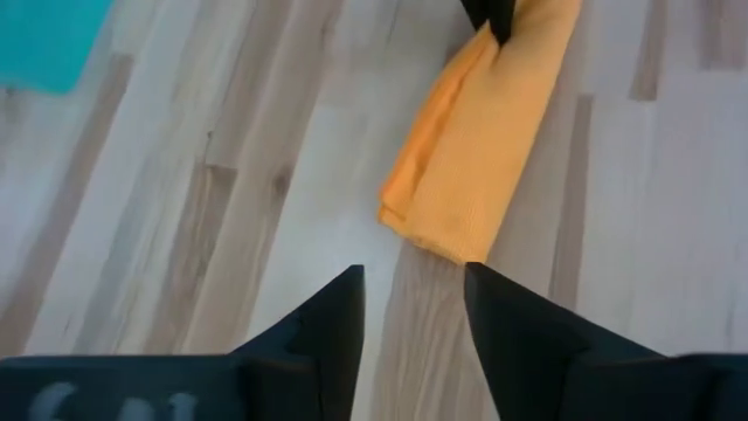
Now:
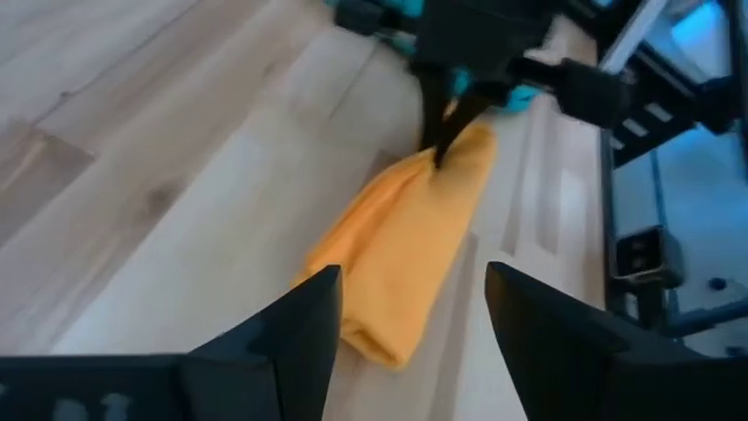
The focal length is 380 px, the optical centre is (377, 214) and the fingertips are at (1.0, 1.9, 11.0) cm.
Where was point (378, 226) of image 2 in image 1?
[438, 135]
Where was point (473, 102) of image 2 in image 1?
out of view
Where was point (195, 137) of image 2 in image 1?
[289, 122]
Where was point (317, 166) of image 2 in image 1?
[386, 100]
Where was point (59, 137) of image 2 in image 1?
[216, 165]
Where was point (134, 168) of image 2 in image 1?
[260, 166]
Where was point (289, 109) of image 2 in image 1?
[350, 58]
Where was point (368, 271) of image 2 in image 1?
[429, 190]
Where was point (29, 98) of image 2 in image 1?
[194, 146]
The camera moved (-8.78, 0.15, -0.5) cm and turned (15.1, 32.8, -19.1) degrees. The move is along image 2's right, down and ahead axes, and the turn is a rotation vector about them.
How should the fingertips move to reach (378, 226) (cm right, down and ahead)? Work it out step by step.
Same point in image 1: (438, 135)
Lens distortion: small
Without the rotation = (438, 135) rotated by (-15.1, -32.8, 19.1) degrees = (221, 222)
Disparity in x = 221 − 378 = -157 px
Pixels from centre = 221 − 377 = -156 px
Depth = (focal length × move right − pixels from centre × move ahead) ÷ disparity = (380 × (-8.78) − (-156) × (-0.5)) ÷ (-157) = (-3336.4 − 78) ÷ (-157) = -3414.4 ÷ (-157) = 21.7 cm
Right of the camera = (x − centre x) × depth ÷ focal length = (378 − 377) × 21.7 ÷ 380 = 0.1 cm
Down from the camera = (y − centre y) × depth ÷ focal length = (226 − 214) × 21.7 ÷ 380 = 0.7 cm
Offset = (right, down, depth) − fingertips = (0.1, 0.7, 21.7) − (1.0, 1.9, 11.0) = (-0.9, -1.2, 10.7) cm
Between the fingers? no
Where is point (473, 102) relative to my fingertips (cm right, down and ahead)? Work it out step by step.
Same point in image 1: out of view, so can't triangulate
Depth by eye ≈ 25.2 cm
Right of the camera = (x − centre x) × depth ÷ focal length = (473 − 377) × 25.2 ÷ 380 = 6.4 cm
Down from the camera = (y − centre y) × depth ÷ focal length = (102 − 214) × 25.2 ÷ 380 = -7.4 cm
Offset = (right, down, depth) − fingertips = (6.4, -7.4, 25.2) − (1.0, 1.9, 11.0) = (5.4, -9.3, 14.2) cm
Between the fingers? no
